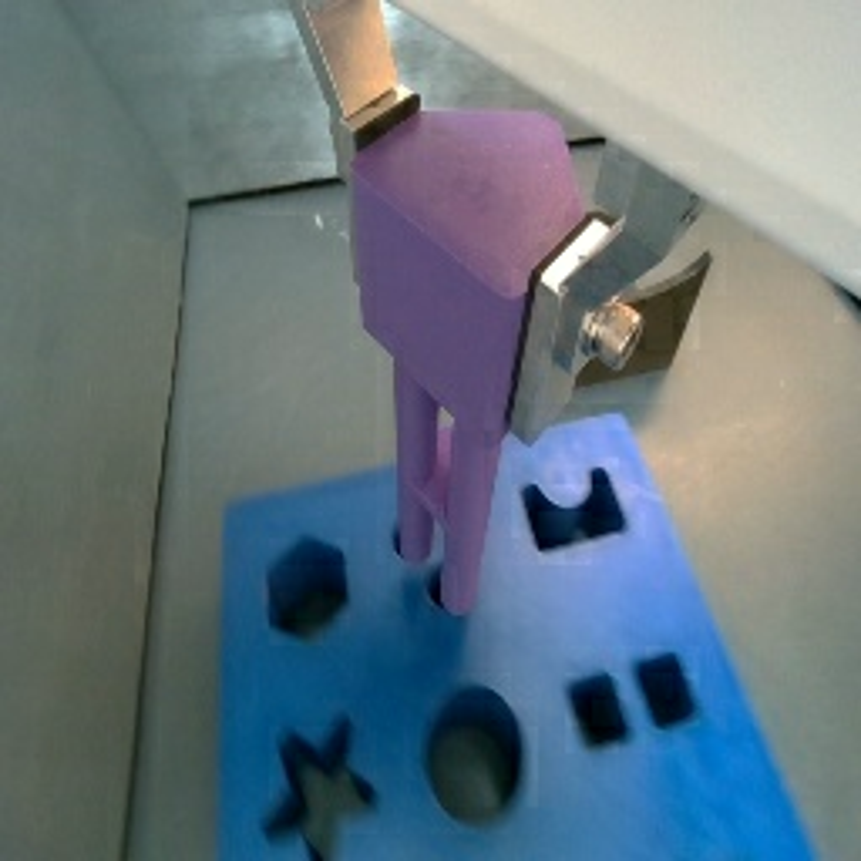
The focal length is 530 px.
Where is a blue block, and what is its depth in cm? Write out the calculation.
Pixel: (607, 687)
Edge pixels: (223, 639), (718, 639)
Apparent span = 718 − 223 = 495 px
Physical span ≈ 22.9 cm
Distance from the camera = focal length × physical span / apparent span = 530 × 22.9 / 495 = 24.5 cm
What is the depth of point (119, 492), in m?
0.312
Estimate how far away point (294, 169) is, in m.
0.508
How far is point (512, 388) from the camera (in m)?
0.133
